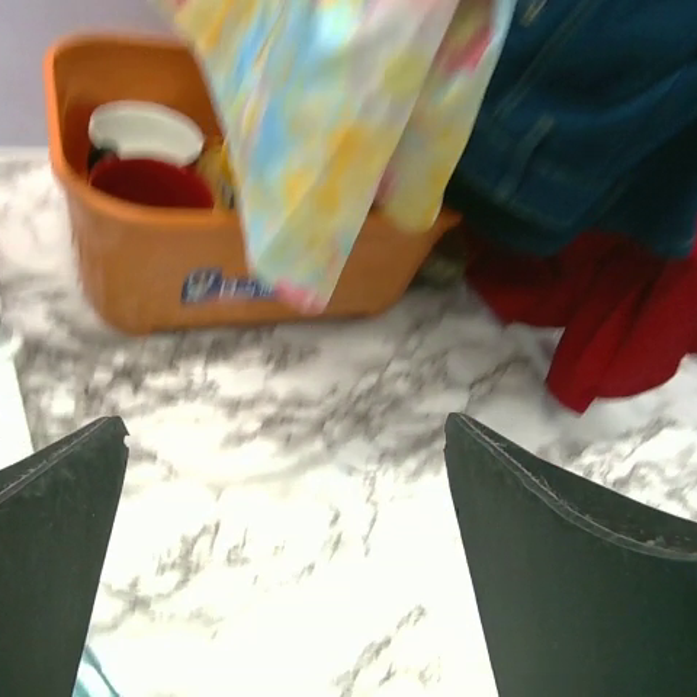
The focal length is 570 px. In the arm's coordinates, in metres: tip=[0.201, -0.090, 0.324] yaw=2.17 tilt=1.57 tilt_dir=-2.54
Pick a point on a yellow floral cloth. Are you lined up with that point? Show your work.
Yellow floral cloth: pixel (347, 100)
Going straight down, the gripper lands at: (181, 670)
Gap right in the picture ≈ 0.023 m
Gap up in the picture ≈ 0.170 m
Picture right, in the arm's axes = (cos(yaw), sin(yaw)) = (cos(2.17), sin(2.17)) = (-0.564, 0.826)
Picture up, in the arm's axes = (-sin(yaw), cos(yaw)) = (-0.826, -0.564)
Move = gap right * picture right + gap up * picture up = 0.023 * (-0.564, 0.826) + 0.170 * (-0.826, -0.564) = (-0.153, -0.077) m
Target = tip + move = (0.201, -0.090) + (-0.153, -0.077) = (0.048, -0.167) m
Distance to move = sqrt((-0.153)^2 + (-0.077)^2) = 0.171 m
Lined up (within 0.02 m)? 0.171 >= 0.02, so no
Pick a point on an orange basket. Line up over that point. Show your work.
Orange basket: pixel (160, 267)
Going straight down, the gripper lands at: (181, 670)
Gap right in the picture ≈ -0.064 m
Gap up in the picture ≈ 0.266 m
Picture right, in the arm's axes = (cos(yaw), sin(yaw)) = (cos(2.17), sin(2.17)) = (-0.564, 0.826)
Picture up, in the arm's axes = (-sin(yaw), cos(yaw)) = (-0.826, -0.564)
Move = gap right * picture right + gap up * picture up = -0.064 * (-0.564, 0.826) + 0.266 * (-0.826, -0.564) = (-0.184, -0.203) m
Target = tip + move = (0.201, -0.090) + (-0.184, -0.203) = (0.017, -0.293) m
Distance to move = sqrt((-0.184)^2 + (-0.203)^2) = 0.274 m
Already lined up (within 0.02 m)? 0.274 >= 0.02, so no
